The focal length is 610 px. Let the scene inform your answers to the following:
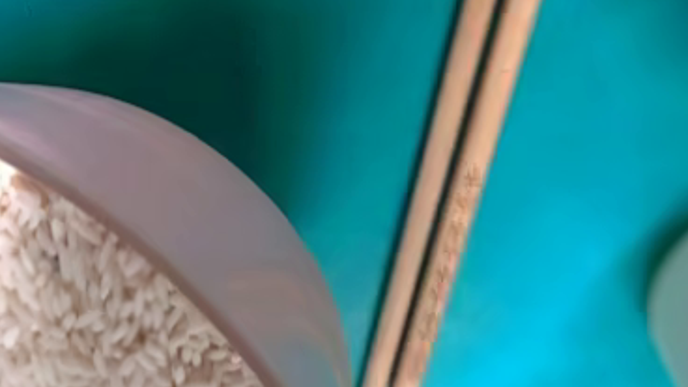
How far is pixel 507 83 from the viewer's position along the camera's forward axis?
0.134 metres

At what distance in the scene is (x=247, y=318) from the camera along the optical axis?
0.068 m

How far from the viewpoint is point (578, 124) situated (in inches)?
5.68

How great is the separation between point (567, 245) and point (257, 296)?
0.350 feet

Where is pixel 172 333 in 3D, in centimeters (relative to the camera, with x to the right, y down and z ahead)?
(-3.2, 2.7, 11.4)

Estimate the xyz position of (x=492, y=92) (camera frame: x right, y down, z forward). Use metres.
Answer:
(0.033, -0.022, 0.135)

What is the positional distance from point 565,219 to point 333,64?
7.0 centimetres

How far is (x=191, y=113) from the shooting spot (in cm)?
14.3

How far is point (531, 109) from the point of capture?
0.143 metres

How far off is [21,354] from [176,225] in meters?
0.069

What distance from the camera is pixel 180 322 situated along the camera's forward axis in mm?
113

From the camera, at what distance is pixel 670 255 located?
157mm

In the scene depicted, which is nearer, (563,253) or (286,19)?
(286,19)

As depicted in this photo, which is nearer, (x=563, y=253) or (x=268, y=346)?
(x=268, y=346)

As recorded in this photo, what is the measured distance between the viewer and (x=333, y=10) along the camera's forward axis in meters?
0.134

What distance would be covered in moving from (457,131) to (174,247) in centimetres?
8.9

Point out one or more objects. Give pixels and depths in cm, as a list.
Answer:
- rice bowl (184, 215): 7.6 cm
- teal tray (601, 90): 14.1 cm

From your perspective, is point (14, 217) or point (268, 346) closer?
point (268, 346)
